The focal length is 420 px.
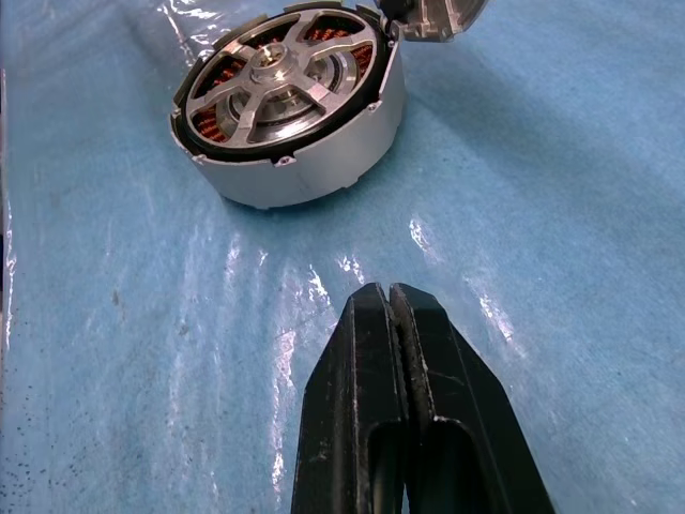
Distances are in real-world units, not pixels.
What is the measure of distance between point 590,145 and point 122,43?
0.907 ft

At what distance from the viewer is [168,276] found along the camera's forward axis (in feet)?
0.545

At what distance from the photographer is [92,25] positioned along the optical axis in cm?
29.4

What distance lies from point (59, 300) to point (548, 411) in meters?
0.185

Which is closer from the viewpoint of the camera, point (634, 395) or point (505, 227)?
point (634, 395)

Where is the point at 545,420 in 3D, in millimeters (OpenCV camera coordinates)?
(55, 43, 112)

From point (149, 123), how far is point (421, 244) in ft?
0.523

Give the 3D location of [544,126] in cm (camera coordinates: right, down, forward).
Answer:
(7.7, -5.0, 15.6)

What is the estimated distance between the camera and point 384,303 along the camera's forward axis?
0.084m

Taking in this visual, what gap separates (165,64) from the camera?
0.795ft

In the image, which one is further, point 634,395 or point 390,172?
point 390,172

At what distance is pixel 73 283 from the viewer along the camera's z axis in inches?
6.99

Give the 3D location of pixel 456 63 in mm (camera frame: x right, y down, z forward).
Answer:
(52, -86, 183)

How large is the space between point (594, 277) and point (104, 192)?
0.677ft

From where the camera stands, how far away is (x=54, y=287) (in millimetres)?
179

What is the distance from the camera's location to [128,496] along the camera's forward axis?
0.423ft

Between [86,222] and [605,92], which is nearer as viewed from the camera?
[605,92]

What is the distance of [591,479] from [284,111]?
5.65 inches

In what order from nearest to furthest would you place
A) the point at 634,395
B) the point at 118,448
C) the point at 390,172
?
1. the point at 634,395
2. the point at 118,448
3. the point at 390,172

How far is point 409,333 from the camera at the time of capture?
74 mm

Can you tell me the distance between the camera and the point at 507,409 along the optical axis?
0.205ft

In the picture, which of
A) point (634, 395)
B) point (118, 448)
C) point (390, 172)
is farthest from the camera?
point (390, 172)
